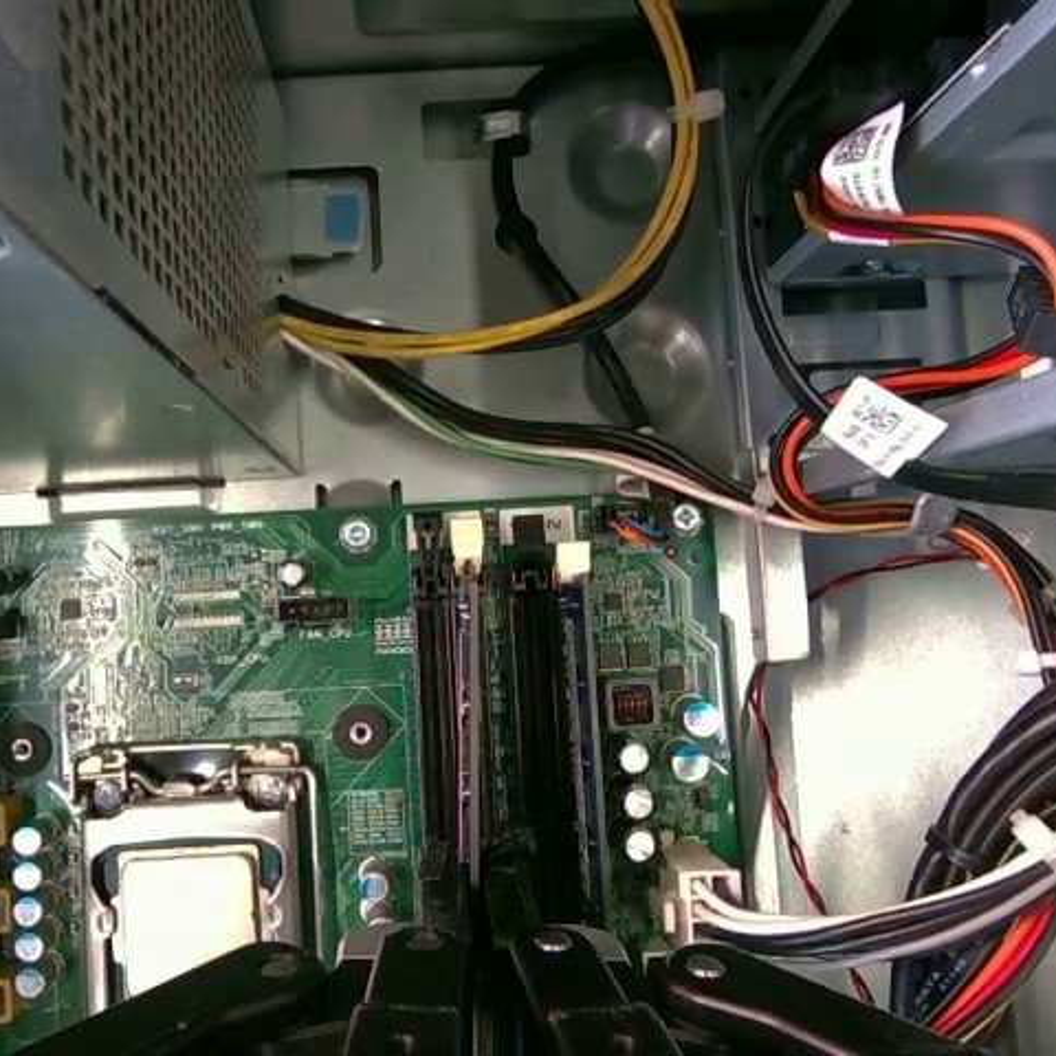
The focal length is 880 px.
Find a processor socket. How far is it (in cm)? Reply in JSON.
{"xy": [203, 848], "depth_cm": 18.4}
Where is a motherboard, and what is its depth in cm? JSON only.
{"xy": [36, 768], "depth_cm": 19.1}
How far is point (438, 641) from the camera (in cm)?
18.2
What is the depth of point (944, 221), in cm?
13.0
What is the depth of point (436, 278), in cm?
20.9
